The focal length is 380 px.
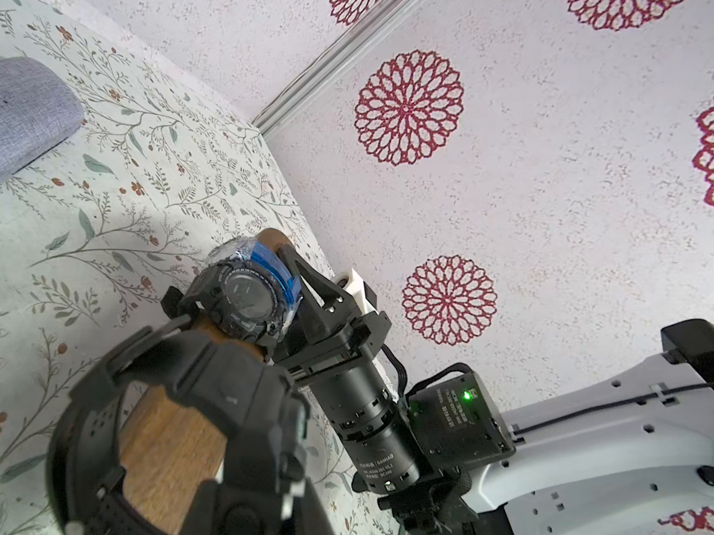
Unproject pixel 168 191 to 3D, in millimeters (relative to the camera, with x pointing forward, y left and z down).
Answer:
(372, 202, -78)

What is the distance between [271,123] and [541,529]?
80.2 cm

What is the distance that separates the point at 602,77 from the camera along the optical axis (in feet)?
2.568

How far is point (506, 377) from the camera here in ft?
2.737

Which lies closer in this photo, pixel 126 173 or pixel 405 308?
pixel 126 173

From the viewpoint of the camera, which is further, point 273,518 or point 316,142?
point 316,142

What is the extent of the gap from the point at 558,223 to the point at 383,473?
0.640 meters

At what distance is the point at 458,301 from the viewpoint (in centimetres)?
84.6

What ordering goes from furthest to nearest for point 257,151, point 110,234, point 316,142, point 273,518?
point 316,142 → point 257,151 → point 110,234 → point 273,518

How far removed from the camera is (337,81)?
87.6 centimetres

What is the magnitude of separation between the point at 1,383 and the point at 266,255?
0.161 meters

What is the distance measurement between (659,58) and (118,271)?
0.887 metres

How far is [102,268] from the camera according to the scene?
0.247 metres

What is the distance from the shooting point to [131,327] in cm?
24.8

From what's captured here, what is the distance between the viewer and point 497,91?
2.680ft

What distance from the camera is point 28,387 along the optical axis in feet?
0.551

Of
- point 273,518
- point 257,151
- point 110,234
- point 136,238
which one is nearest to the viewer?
point 273,518

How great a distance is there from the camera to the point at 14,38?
0.272 metres

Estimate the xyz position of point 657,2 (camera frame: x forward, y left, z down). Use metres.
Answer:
(0.767, -0.463, -0.397)

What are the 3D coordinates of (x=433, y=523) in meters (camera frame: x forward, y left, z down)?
(0.305, -0.055, 0.185)

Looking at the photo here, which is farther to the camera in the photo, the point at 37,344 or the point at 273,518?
the point at 37,344

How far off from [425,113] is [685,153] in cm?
40.7

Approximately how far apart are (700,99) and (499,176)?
28.0cm
